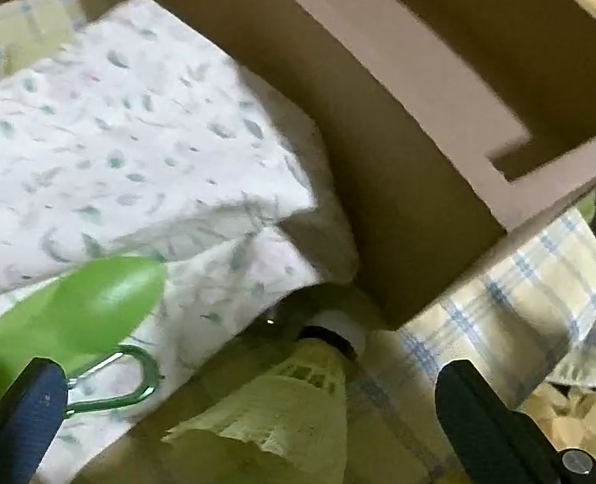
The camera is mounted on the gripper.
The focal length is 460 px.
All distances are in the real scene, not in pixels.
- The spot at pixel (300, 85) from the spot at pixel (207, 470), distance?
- approx 6.2 in
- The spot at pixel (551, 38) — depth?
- Looks like 10.9 in.
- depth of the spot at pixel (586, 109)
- About 10.8 in from the camera.
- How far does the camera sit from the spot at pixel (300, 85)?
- 7.2 in, roughly.
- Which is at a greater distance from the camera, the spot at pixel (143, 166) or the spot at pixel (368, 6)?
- Looks like the spot at pixel (368, 6).
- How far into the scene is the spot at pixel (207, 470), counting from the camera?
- It's 6.1 in away.
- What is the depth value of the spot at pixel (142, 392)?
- That's 6.0 in.
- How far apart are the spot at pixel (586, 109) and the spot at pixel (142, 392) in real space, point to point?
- About 12.8 in, straight-line.
